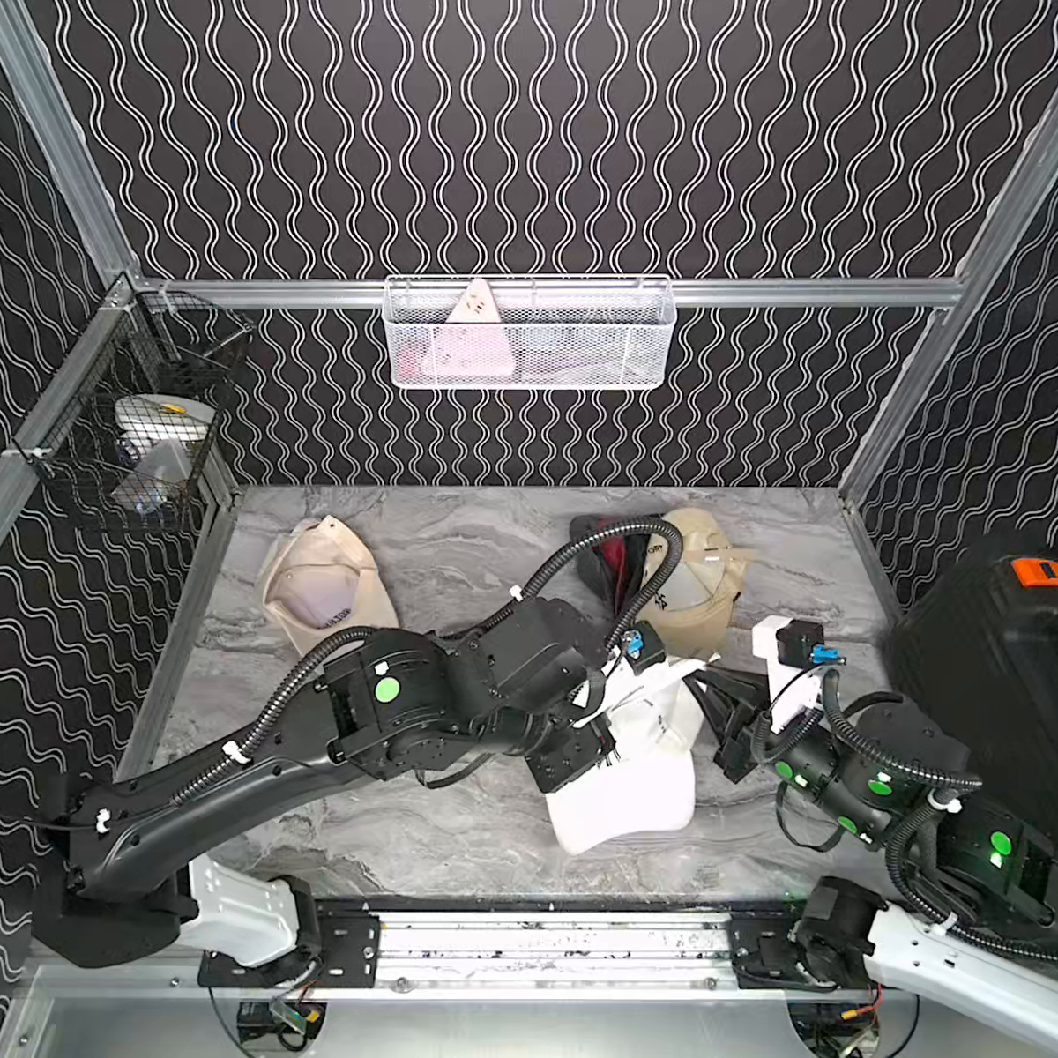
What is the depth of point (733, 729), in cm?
58.0
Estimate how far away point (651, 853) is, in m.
0.832
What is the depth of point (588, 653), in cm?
42.3
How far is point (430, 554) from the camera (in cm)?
114.1
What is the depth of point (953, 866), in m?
0.465
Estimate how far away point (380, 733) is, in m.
0.381
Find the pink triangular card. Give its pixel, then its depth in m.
(463, 352), 0.894 m
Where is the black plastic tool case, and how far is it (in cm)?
(1006, 665), 75.6 cm
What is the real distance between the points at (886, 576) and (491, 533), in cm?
70.6
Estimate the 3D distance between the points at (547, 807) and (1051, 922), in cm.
41.5
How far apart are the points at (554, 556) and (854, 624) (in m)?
0.836
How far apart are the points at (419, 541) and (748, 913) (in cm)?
73.6
